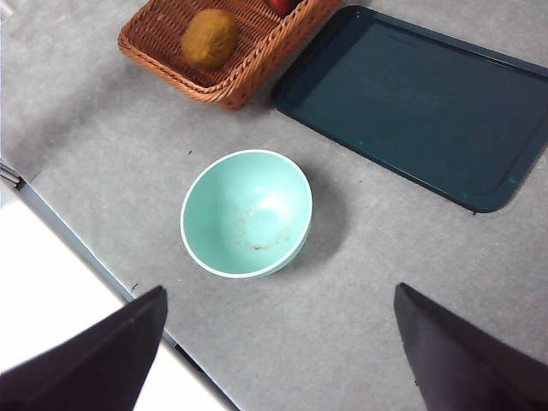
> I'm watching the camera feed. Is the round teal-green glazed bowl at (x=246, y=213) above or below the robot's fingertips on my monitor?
Above
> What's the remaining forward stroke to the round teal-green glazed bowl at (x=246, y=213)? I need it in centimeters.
About 25.9 cm
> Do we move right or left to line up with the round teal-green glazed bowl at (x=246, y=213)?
Left
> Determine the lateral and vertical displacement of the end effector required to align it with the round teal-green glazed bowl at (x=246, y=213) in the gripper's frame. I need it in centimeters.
3.6 cm to the left; 7.9 cm down
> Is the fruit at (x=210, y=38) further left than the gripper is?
Yes
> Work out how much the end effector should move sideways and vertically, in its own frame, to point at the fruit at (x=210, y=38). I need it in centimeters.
8.0 cm to the left; 8.9 cm up
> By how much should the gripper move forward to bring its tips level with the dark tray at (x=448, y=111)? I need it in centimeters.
About 28.2 cm
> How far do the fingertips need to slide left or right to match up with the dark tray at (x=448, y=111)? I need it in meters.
0.163 m to the right
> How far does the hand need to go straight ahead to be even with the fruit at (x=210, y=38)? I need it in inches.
About 14.6 in
